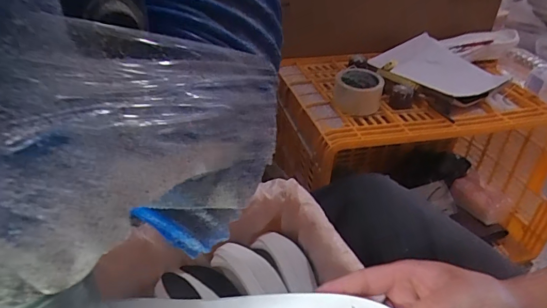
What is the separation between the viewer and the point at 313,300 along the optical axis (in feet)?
0.934

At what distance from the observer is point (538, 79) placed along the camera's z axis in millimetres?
845

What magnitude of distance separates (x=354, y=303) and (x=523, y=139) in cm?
97.1

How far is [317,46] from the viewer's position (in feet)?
3.204

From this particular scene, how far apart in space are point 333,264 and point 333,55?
69.2cm

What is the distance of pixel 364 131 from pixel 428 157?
579 millimetres

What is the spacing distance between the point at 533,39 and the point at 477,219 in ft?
4.207

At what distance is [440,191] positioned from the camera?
1.137 m

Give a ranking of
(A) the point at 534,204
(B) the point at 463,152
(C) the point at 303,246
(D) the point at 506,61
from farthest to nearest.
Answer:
(B) the point at 463,152 → (A) the point at 534,204 → (D) the point at 506,61 → (C) the point at 303,246

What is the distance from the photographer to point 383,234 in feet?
1.683

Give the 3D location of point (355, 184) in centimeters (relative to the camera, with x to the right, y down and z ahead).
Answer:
(12.2, 4.5, 57.7)

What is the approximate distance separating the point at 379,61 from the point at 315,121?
33.2 cm

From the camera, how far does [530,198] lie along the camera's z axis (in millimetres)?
1073

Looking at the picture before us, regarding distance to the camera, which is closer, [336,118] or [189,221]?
[189,221]

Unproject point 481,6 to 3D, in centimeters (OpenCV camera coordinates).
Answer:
(57.2, -40.3, 107.2)

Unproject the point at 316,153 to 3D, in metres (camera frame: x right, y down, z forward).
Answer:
(0.081, -0.001, 0.739)

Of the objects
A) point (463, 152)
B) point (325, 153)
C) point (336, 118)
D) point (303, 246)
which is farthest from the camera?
point (463, 152)

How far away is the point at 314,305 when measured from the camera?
0.282 meters

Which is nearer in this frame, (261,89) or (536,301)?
(261,89)

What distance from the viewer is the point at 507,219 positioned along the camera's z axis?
1.112 metres

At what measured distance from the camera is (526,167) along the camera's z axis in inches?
41.27

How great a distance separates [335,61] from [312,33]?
13.5 cm

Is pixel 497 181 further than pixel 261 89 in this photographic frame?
Yes
